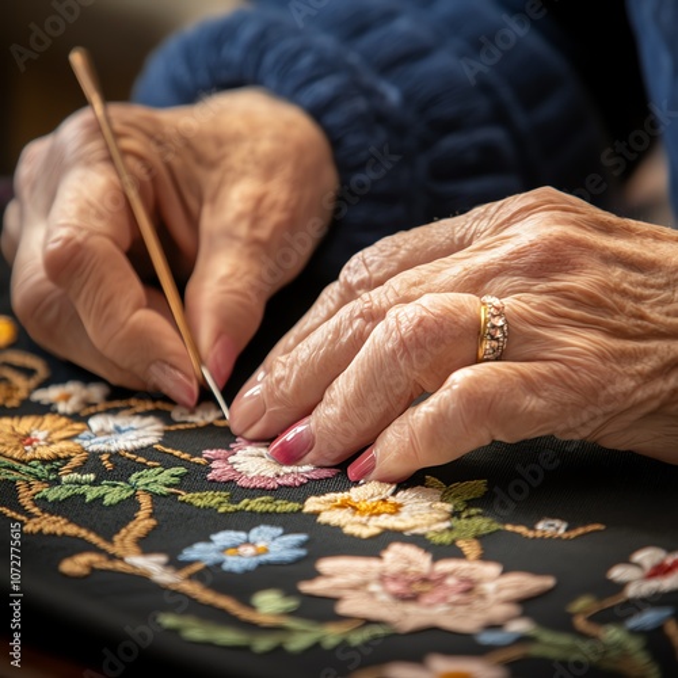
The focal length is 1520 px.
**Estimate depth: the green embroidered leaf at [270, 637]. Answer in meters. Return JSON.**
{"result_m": 0.374}

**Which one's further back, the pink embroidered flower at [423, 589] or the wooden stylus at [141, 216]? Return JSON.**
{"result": "wooden stylus"}

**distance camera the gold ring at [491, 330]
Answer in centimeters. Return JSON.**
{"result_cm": 45.3}

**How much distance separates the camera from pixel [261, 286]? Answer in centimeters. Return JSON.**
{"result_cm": 56.8}

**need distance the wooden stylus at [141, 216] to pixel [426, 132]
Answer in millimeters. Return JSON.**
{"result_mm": 168}

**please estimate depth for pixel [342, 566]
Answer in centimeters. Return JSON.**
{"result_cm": 41.0}

